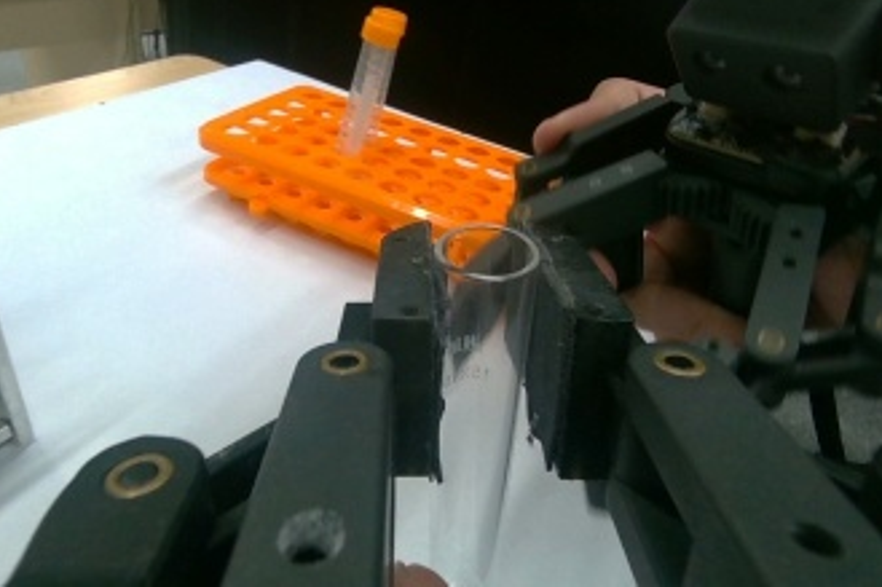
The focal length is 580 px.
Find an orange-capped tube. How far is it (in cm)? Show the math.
Location: (384, 22)
Endpoints: (347, 155), (389, 8)
Size in the image = √((389 − 347)² + (155 − 8)²) = 153 px
Real size ≈ 8.8 cm
Depth = focal length × real size ÷ size in the image = 580 × 8.8 ÷ 153 = 33.4 cm
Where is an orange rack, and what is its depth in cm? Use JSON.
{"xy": [430, 175], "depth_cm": 36.1}
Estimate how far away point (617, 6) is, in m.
0.971
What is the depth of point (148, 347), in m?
0.274
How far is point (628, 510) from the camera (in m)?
0.076
